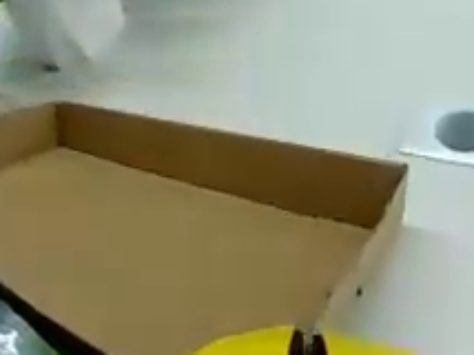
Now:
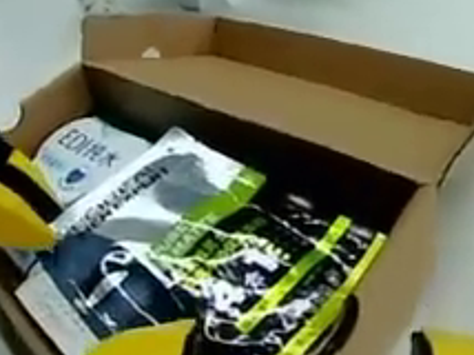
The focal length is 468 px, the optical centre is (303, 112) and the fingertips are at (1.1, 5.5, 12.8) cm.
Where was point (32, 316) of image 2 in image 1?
out of view
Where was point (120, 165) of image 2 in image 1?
out of view
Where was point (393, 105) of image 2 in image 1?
[271, 206]
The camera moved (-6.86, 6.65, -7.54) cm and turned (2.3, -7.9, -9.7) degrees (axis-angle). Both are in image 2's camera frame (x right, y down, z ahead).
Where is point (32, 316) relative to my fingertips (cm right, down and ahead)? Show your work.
Same point in image 1: out of view, so can't triangulate
Estimated depth: about 18.1 cm
Right of the camera: about -13.0 cm
Down from the camera: about 9.8 cm
Offset = (right, down, depth) - fingertips = (-13.0, 9.8, 18.1) - (1.1, 5.5, 12.8) = (-14.1, 4.3, 5.3) cm
Would closing now pinch that exact spot? no
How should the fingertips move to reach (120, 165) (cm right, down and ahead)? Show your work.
Same point in image 1: out of view, so can't triangulate
Estimated depth: about 27.0 cm
Right of the camera: about -11.2 cm
Down from the camera: about 3.3 cm
Offset = (right, down, depth) - fingertips = (-11.2, 3.3, 27.0) - (1.1, 5.5, 12.8) = (-12.3, -2.2, 14.2) cm
Would closing now pinch that exact spot? no
